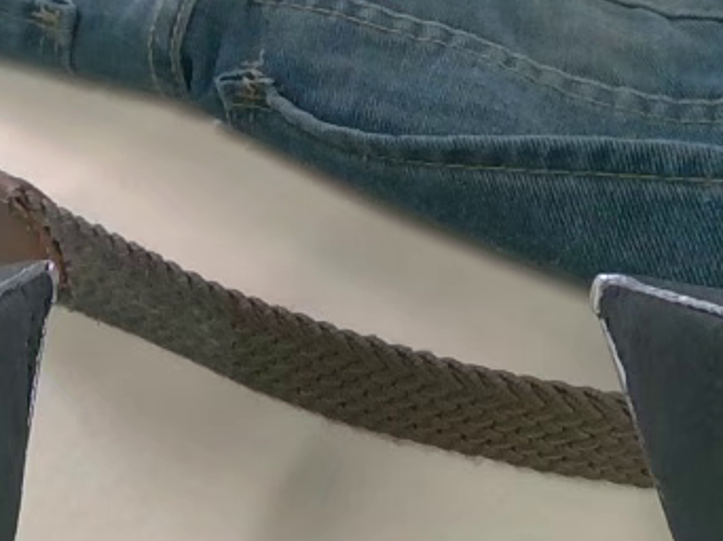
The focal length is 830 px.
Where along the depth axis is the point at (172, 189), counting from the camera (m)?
0.205 metres

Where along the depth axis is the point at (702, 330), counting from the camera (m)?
0.085 metres

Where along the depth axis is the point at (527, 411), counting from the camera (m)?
0.149 metres

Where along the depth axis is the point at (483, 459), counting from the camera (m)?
0.159 metres

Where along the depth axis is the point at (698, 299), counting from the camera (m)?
0.087 metres

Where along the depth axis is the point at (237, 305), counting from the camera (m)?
0.151 metres

